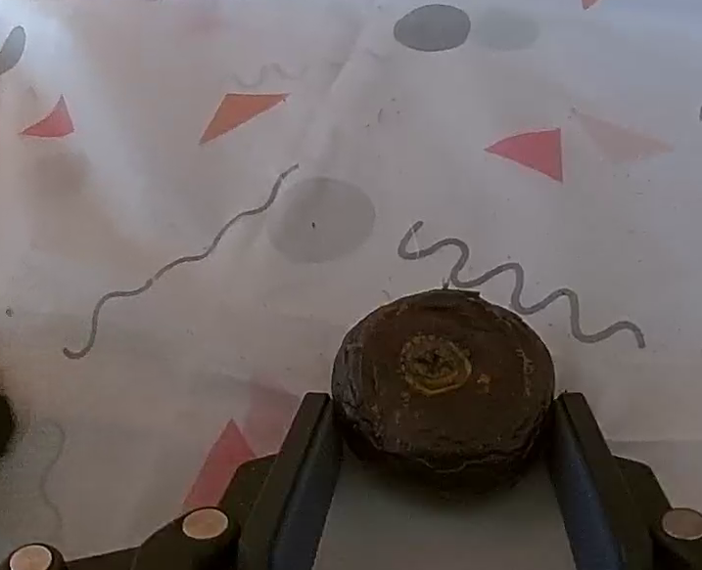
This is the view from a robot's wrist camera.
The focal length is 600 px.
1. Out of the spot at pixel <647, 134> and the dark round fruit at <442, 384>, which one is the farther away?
Probably the spot at pixel <647, 134>.
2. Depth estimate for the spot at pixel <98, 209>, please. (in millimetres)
The spot at pixel <98, 209> sits about 179 millimetres away.
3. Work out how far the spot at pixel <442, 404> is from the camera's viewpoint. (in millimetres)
That's 106 millimetres.
